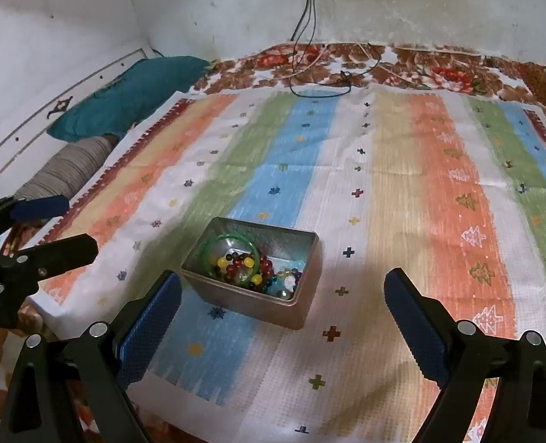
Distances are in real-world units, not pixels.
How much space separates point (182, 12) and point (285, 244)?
1.239 metres

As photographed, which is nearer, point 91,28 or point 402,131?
point 402,131

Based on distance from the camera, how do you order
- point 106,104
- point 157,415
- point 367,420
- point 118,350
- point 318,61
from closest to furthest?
1. point 118,350
2. point 367,420
3. point 157,415
4. point 106,104
5. point 318,61

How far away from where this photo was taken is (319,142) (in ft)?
1.721

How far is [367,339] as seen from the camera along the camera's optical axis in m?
0.254

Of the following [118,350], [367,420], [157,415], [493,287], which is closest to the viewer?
[118,350]

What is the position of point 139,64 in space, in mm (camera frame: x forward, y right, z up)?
(999, -648, 727)

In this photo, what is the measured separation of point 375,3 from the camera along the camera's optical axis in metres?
0.687

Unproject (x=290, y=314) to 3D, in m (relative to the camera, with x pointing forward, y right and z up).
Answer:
(0.257, 0.017, -0.093)

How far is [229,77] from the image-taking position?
92.9cm

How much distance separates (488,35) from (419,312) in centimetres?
115.5

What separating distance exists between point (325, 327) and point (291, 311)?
0.053 metres

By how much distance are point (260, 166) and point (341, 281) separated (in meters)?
0.290

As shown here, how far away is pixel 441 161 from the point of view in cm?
42.0

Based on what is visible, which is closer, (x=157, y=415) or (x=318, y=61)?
(x=157, y=415)

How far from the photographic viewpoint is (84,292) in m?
0.360

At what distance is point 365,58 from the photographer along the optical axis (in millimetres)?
784

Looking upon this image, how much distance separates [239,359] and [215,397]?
0.053 metres

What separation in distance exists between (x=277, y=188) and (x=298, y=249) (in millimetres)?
164

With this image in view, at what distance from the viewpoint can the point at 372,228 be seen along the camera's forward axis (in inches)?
14.11

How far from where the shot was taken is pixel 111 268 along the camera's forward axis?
39.2 cm

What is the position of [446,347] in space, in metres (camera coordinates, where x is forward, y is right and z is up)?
(0.063, 0.052, -0.040)

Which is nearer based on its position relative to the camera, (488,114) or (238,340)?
(238,340)
